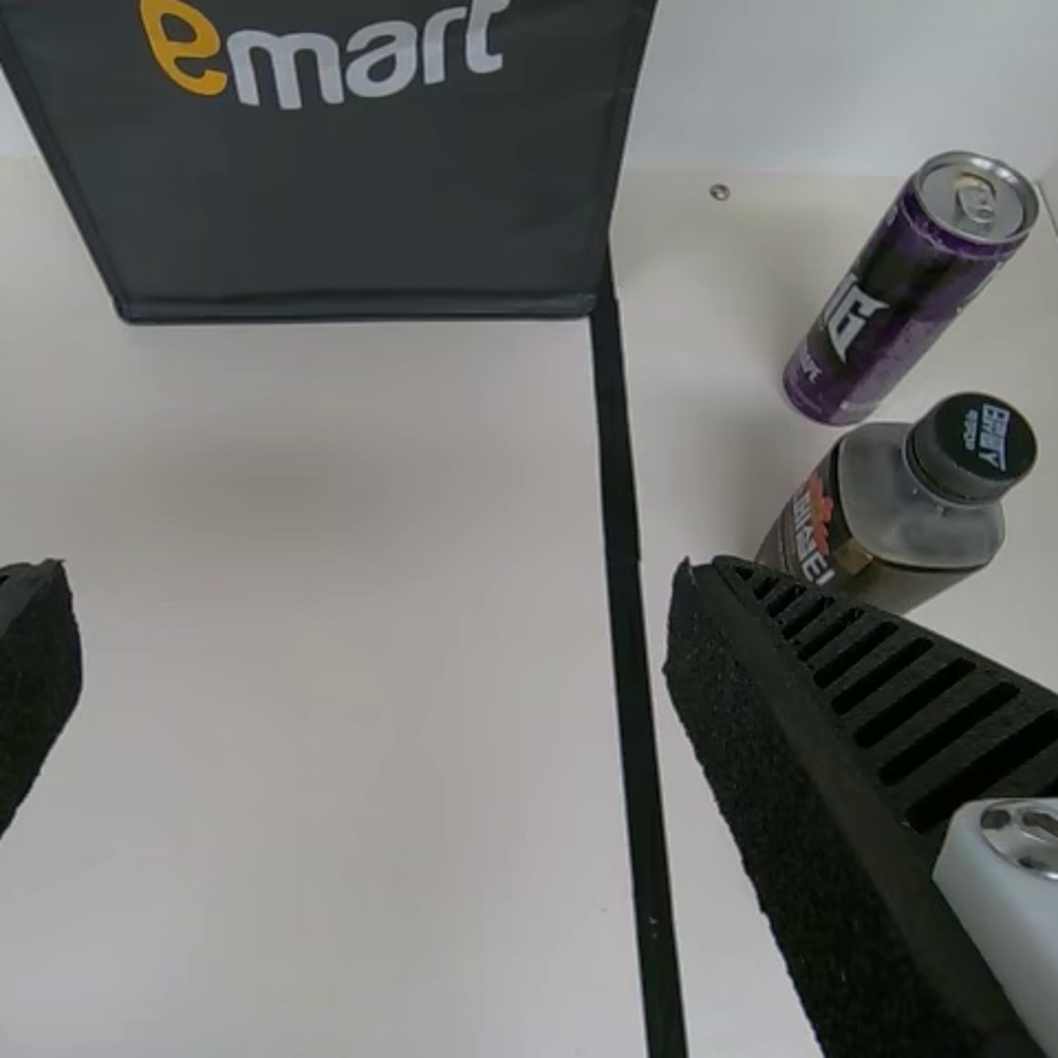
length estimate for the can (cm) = 16
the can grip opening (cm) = 5
